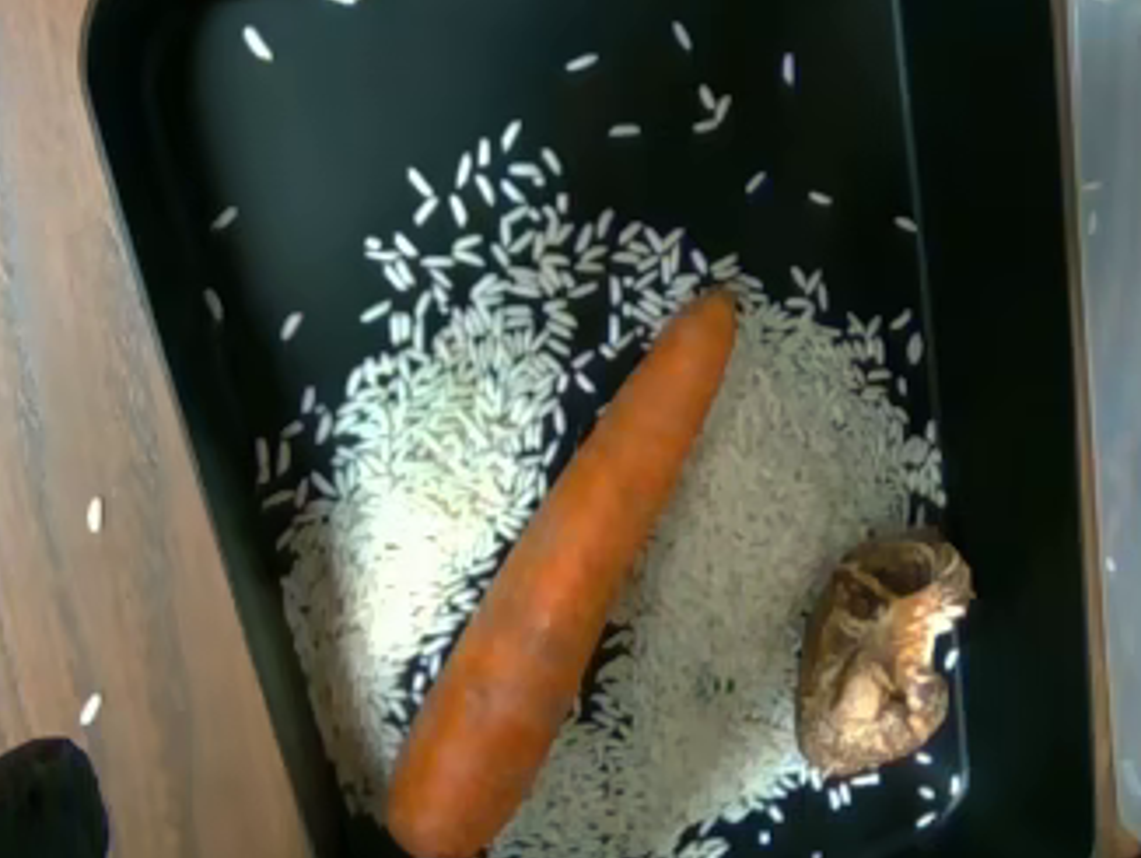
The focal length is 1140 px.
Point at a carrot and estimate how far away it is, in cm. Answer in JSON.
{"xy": [498, 705], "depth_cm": 23.4}
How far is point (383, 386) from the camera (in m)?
0.23
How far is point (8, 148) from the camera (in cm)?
20.2
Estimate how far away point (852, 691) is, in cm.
27.6
